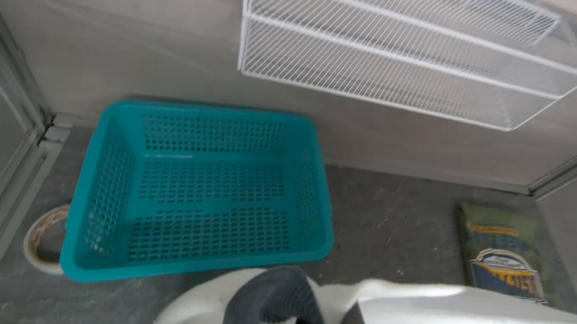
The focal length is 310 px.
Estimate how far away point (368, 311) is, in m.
0.114
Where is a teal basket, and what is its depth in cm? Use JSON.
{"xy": [200, 192], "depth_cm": 57.6}
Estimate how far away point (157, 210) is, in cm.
53.4
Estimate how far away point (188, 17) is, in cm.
45.7
